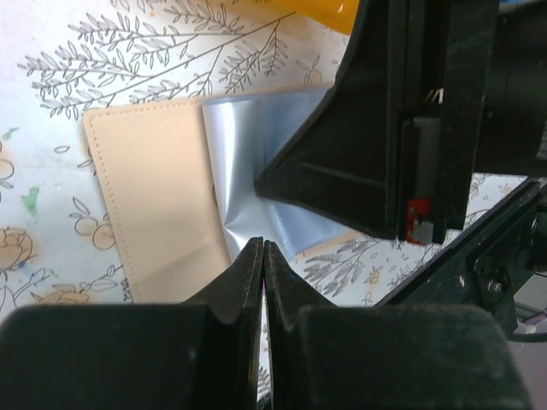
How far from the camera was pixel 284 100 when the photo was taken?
19.1 cm

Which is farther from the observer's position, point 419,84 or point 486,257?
point 486,257

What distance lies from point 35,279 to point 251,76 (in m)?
0.15

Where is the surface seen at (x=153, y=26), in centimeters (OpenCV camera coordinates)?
(-5.6, -8.9, 16.3)

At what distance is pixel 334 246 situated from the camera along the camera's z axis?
0.747 feet

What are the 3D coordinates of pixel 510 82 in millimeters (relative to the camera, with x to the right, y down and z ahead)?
(71, -37, 96)

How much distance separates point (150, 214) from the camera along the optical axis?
0.17m

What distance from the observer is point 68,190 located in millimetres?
155

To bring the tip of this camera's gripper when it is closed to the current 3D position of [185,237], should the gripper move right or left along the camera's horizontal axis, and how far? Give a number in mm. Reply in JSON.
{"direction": "left", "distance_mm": 42}

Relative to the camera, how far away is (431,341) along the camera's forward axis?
0.105 feet

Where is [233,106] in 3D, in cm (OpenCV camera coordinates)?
(-1.7, -5.1, 17.0)

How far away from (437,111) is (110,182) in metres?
0.14

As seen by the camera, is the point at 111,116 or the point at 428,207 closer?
the point at 428,207

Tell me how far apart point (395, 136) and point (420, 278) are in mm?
202

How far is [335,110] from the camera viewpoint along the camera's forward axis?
0.13 meters

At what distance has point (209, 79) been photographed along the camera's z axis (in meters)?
0.18

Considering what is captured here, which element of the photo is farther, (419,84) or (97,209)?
(97,209)

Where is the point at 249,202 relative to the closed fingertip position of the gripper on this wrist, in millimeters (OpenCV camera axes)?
(-8, -21, 36)

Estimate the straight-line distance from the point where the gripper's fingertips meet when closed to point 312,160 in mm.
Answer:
46

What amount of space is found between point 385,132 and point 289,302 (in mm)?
77

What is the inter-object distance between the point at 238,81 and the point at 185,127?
0.04 meters

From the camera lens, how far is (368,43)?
0.365 feet

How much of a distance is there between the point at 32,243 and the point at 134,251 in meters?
0.04

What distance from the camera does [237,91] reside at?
18.6 centimetres

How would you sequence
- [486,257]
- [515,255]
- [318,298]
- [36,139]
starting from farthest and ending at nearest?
[515,255]
[486,257]
[36,139]
[318,298]

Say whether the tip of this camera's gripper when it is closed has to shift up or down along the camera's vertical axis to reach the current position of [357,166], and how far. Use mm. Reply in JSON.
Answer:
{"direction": "up", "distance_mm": 35}

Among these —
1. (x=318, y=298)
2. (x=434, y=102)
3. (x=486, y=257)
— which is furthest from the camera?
(x=486, y=257)
